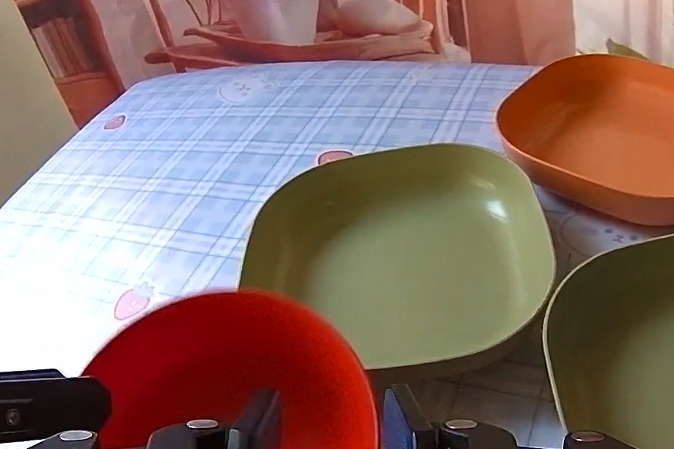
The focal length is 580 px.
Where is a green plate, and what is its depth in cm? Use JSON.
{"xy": [421, 250], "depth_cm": 29.8}
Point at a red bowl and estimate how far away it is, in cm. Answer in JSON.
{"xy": [193, 358], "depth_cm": 19.6}
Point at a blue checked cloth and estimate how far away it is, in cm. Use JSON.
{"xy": [141, 212], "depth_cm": 40.0}
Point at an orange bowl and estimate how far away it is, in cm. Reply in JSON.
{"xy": [631, 138], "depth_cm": 32.7}
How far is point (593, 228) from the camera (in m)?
0.28
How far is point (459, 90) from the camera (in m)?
0.42
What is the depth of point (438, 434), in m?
0.10
